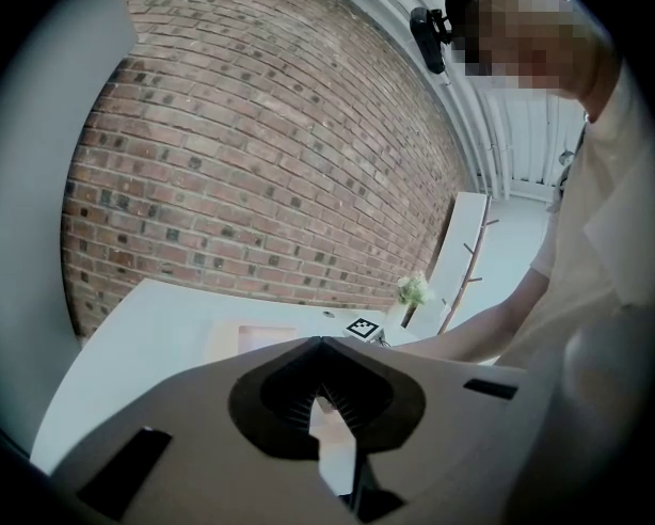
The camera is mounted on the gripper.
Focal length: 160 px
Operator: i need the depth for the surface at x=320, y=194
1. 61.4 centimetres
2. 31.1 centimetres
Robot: 1
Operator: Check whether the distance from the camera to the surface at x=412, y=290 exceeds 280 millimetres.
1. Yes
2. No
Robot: 1
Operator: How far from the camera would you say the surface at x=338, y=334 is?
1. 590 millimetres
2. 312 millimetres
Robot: 1
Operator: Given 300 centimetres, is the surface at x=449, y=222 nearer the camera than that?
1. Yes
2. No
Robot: 1
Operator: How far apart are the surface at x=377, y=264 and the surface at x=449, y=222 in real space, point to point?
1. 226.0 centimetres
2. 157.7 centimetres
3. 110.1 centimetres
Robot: 3
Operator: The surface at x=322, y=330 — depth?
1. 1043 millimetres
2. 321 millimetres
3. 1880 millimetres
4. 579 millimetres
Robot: 4
